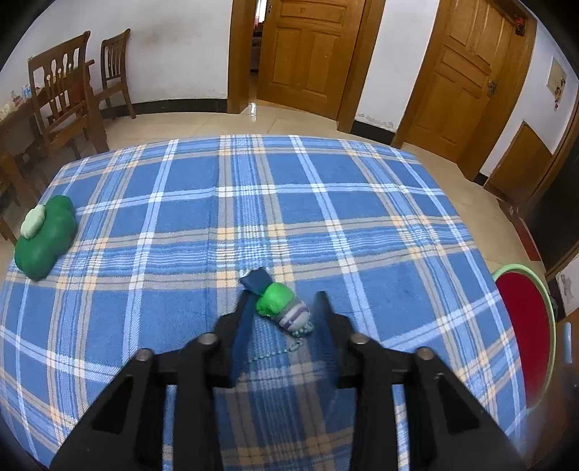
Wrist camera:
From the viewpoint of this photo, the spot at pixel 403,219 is 19.6 cm away.
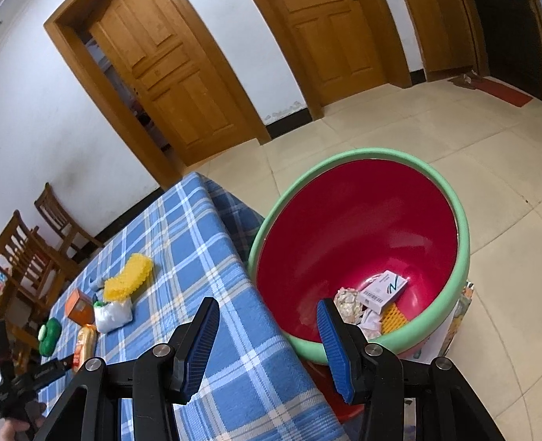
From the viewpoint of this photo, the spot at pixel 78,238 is 199.3 cm away.
